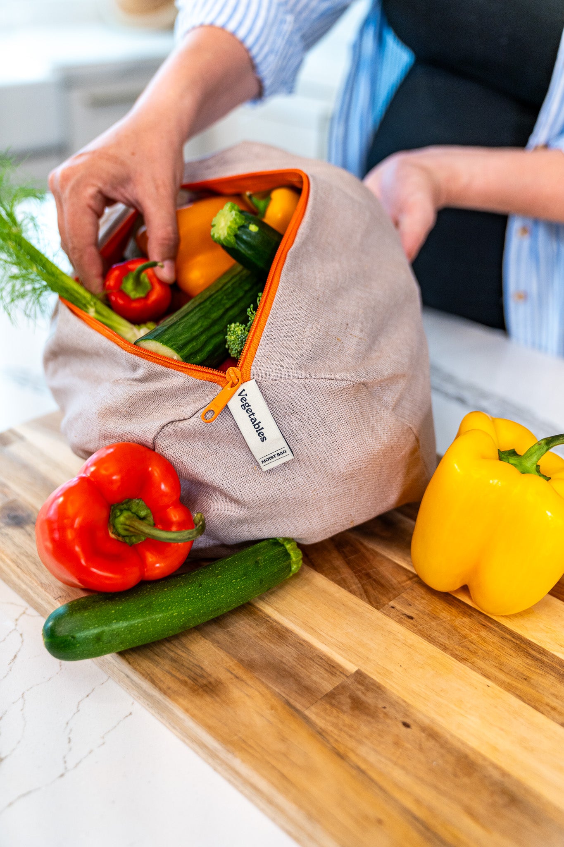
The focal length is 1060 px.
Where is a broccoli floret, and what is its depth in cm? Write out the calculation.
Location: (240, 332)
Edges: (229, 354), (261, 291)
Size in pixels = sqrt((261 - 229)^2 + (354 - 291)^2) = 71 px
Actual size ≈ 4.5 cm
Distance from the camera = focal length * actual size / size in pixels = 1060 * 4.5 / 71 = 67.2 cm
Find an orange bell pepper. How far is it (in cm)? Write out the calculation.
Location: (198, 245)
Edges: (189, 294), (206, 197)
Size in pixels = sqrt((206 - 189)^2 + (294 - 197)^2) = 98 px
Actual size ≈ 7.1 cm
Distance from the camera = focal length * actual size / size in pixels = 1060 * 7.1 / 98 = 76.8 cm
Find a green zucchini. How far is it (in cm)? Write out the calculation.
Location: (167, 604)
Edges: (46, 644), (299, 556)
Size in pixels = sqrt((299 - 46)^2 + (644 - 556)^2) = 268 px
Actual size ≈ 15.7 cm
Distance from the camera = focal length * actual size / size in pixels = 1060 * 15.7 / 268 = 62.1 cm
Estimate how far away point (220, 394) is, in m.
0.633
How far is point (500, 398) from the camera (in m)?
0.865
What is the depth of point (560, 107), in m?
0.841
